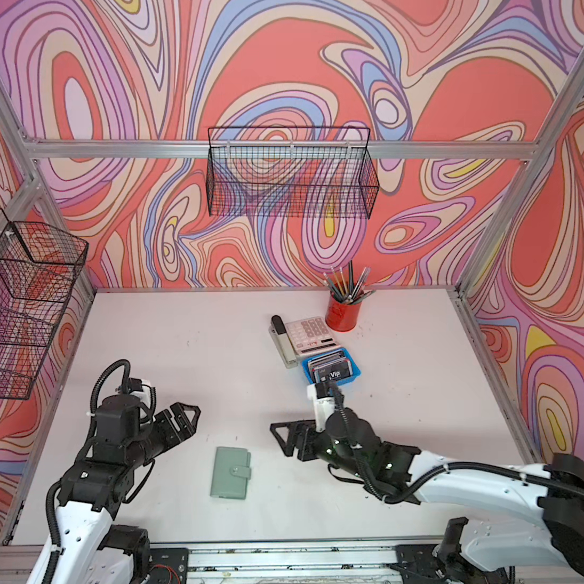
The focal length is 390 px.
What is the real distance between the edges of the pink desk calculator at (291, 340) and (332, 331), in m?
0.123
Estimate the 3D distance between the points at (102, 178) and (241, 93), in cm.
40.7
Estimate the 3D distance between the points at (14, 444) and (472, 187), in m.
1.294
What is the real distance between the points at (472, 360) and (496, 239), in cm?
36.1
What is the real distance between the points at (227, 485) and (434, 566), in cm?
43.2
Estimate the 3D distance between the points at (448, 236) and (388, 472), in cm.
81.0
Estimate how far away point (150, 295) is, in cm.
127.5
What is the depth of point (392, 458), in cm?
62.9
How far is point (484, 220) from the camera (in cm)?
110.6
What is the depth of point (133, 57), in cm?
81.0
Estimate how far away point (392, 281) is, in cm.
127.7
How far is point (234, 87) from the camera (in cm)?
85.7
